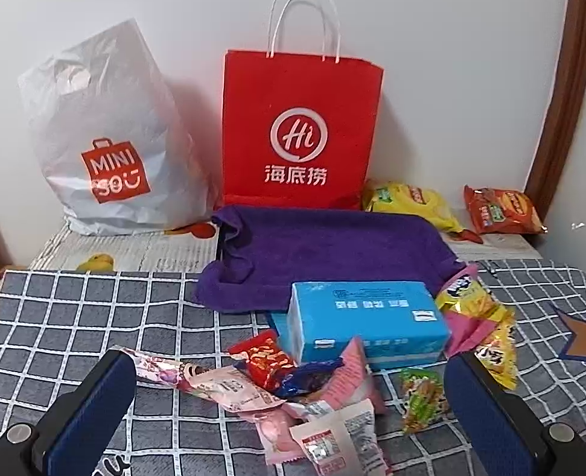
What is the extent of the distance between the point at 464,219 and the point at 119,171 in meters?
0.645

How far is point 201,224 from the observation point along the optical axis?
23.15 inches

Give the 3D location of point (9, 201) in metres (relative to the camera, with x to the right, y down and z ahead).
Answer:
(-0.610, -0.082, 0.626)

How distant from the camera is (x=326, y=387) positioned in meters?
0.290

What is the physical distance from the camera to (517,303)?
471 mm

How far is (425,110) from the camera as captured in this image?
63.8cm

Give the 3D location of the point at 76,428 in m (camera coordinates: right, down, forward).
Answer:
(-0.049, 0.043, 0.065)

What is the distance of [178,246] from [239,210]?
0.359 feet

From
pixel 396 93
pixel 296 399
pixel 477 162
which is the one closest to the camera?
pixel 296 399

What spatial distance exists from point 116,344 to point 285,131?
36.7cm

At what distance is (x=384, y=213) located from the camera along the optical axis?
1.996 ft

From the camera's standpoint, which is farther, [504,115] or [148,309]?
[504,115]

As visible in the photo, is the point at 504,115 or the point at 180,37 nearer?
the point at 180,37

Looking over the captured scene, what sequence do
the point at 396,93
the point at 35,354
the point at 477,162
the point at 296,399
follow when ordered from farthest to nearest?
the point at 477,162
the point at 396,93
the point at 35,354
the point at 296,399

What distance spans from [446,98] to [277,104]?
1.128ft

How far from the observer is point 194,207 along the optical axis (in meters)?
0.567

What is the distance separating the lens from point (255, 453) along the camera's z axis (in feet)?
0.882

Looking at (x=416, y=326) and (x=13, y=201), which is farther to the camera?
(x=13, y=201)

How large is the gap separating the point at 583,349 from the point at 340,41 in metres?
0.606

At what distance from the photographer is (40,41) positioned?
0.471 meters

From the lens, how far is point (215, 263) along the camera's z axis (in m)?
0.433

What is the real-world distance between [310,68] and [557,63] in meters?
0.577

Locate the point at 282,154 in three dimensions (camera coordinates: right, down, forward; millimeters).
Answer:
(-15, -125, 551)
